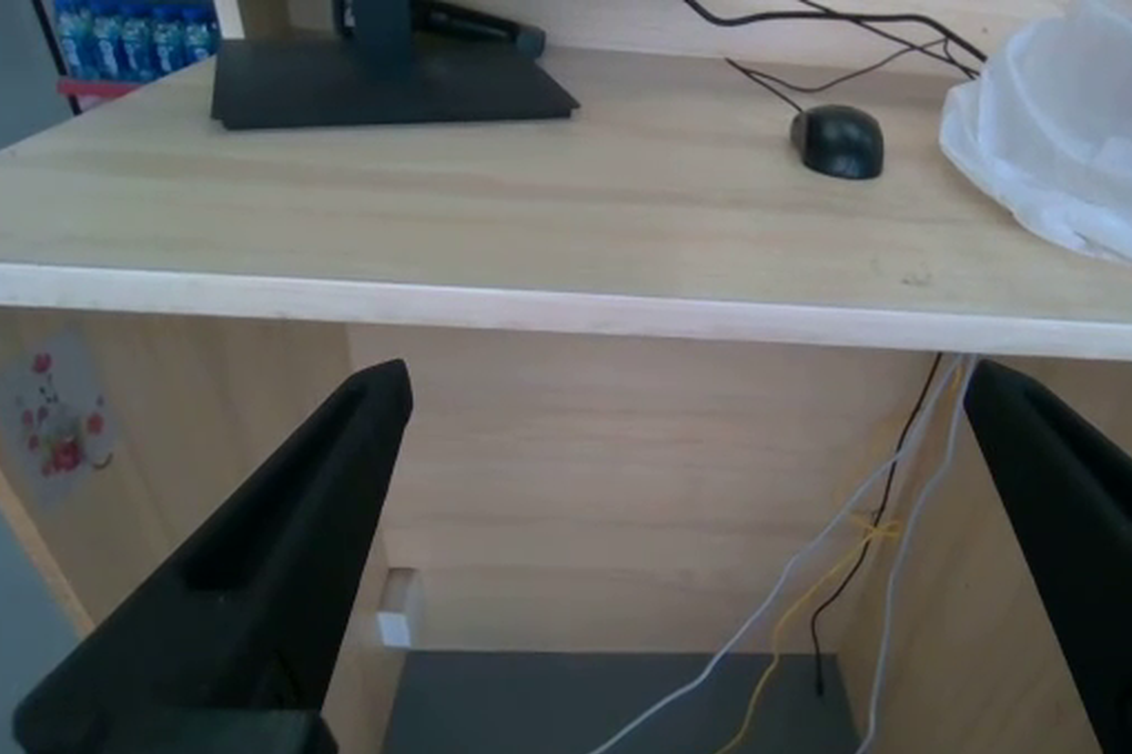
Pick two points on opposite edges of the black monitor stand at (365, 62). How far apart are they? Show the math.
True size ≈ 22.3 cm
Edge pixels: (216, 68), (536, 57)
Apparent size = √((536 − 216)² + (68 − 57)²) = 320 px
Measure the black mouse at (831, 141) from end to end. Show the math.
True size ≈ 5.5 cm
Edge pixels: (793, 141), (882, 141)
Apparent size = 882 − 793 = 89 px
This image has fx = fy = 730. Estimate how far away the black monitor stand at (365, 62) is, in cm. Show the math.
Depth = focal length × true size / apparent size = 730 × 22.3 / 320 = 50.9 cm
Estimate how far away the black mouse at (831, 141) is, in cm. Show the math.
Depth = focal length × true size / apparent size = 730 × 5.5 / 89 = 45.1 cm
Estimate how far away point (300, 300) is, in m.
0.293
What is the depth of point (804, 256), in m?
0.346
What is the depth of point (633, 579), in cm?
113.3
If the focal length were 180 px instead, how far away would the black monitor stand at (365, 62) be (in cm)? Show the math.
Depth = focal length × true size / apparent size = 180 × 22.3 / 320 = 12.5 cm
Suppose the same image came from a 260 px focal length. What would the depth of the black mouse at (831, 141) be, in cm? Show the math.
Depth = focal length × true size / apparent size = 260 × 5.5 / 89 = 16.1 cm
